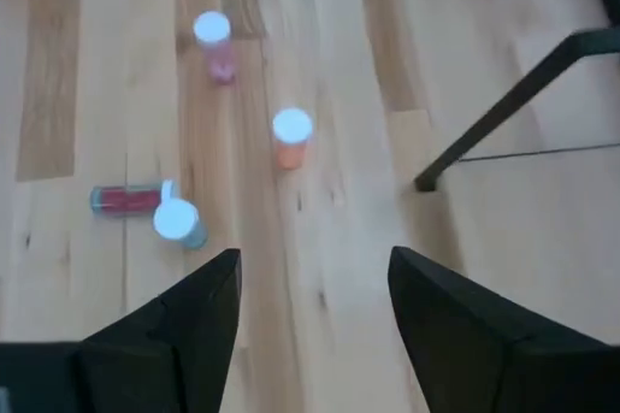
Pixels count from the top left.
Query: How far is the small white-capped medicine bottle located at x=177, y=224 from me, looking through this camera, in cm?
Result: 24.5 centimeters.
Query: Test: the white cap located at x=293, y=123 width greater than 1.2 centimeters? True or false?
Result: True.
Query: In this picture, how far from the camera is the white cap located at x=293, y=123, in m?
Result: 0.265 meters.
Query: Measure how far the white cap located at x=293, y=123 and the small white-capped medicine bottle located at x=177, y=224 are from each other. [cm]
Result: 10.1 centimeters.
